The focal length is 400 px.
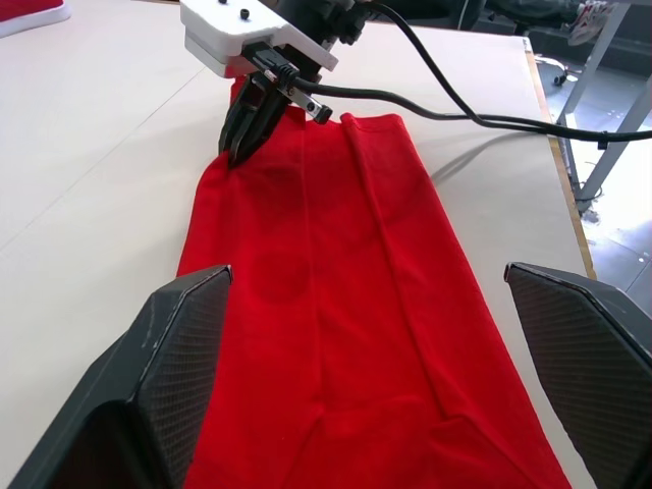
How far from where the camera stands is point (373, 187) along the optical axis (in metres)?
0.306

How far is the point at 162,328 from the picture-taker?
0.213 ft

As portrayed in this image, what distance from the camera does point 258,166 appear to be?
0.327 metres

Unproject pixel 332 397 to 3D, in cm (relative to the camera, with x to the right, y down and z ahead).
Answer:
(0.3, 7.5, 19.4)

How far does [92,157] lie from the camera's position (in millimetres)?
356

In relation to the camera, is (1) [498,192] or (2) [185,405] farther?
(1) [498,192]

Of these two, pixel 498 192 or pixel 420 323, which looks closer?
pixel 420 323

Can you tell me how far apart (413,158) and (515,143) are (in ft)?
0.344

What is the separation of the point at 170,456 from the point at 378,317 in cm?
17.4

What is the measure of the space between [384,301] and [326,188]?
0.365 ft

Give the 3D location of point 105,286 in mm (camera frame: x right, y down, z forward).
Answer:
(-138, 27, 248)

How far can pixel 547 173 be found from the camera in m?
0.328

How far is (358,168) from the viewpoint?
12.89 inches

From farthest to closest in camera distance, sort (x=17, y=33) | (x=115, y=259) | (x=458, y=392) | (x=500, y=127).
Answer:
1. (x=17, y=33)
2. (x=500, y=127)
3. (x=115, y=259)
4. (x=458, y=392)

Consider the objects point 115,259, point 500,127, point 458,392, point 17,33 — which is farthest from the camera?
point 17,33

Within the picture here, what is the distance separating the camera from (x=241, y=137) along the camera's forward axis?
0.307 metres

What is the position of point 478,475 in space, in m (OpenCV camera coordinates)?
(0.064, 0.098, 0.167)

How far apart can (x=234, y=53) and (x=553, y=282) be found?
0.210 meters

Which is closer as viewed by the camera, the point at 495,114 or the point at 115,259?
the point at 115,259

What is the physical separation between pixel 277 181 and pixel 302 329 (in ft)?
0.447

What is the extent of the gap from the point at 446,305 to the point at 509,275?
0.137 m

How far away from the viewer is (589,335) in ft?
0.227

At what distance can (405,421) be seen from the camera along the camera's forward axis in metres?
0.186
